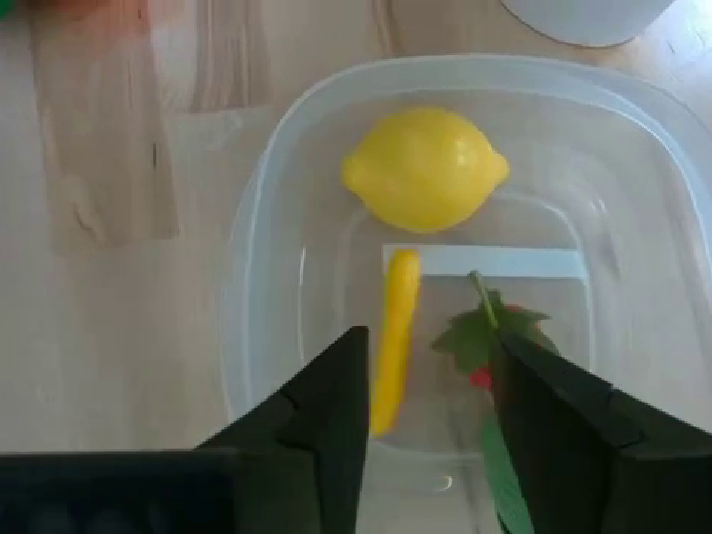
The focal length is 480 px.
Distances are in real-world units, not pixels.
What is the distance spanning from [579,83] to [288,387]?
0.15m

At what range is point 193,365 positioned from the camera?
17.9 cm

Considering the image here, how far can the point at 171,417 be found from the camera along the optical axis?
17.6 centimetres

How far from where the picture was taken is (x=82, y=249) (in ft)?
0.60

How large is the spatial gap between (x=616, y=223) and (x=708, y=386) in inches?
3.18

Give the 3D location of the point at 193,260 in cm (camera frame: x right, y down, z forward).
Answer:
(-6.0, -0.2, 18.5)

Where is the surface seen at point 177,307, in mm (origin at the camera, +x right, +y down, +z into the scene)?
(-65, 15, 182)

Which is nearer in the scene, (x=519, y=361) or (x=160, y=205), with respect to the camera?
(x=519, y=361)

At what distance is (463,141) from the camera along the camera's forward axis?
0.15 meters

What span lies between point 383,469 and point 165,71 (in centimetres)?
17.4

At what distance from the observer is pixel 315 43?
20.2 centimetres

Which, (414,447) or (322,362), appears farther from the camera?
(414,447)

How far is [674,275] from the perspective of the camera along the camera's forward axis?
20.0cm

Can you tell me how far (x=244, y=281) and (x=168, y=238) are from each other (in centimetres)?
5.6

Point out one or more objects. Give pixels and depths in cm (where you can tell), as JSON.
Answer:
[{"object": "yellow banana", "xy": [395, 341], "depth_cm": 17.6}, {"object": "clear tupperware", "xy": [269, 193]}, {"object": "yellow lemon", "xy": [422, 168], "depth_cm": 15.2}]

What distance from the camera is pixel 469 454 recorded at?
0.593ft

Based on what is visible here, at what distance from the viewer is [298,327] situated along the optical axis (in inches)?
7.15

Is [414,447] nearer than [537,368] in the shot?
No
